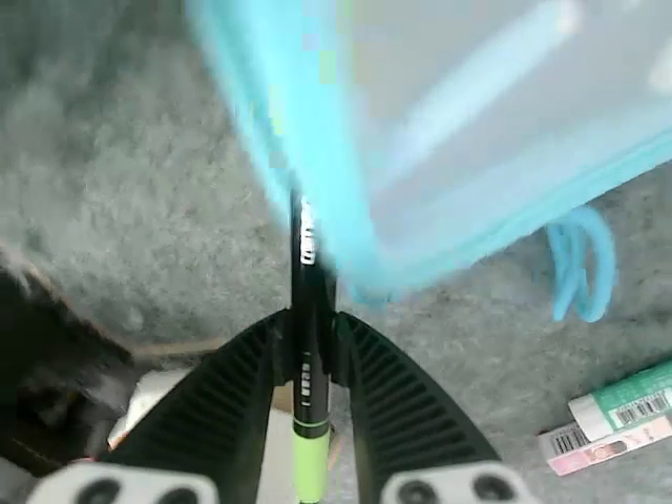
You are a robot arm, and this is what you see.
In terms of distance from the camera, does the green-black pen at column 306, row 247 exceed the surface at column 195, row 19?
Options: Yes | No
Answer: No
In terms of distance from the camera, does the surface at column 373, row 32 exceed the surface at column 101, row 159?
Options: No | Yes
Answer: No
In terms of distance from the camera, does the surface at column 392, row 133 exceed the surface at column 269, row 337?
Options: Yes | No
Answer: Yes
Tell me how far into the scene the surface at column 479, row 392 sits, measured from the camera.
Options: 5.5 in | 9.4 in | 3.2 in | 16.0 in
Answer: 9.4 in
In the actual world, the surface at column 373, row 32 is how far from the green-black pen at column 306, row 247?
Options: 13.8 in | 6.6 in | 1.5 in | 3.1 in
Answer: 3.1 in
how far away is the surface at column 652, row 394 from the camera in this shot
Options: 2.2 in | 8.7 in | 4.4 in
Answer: 8.7 in
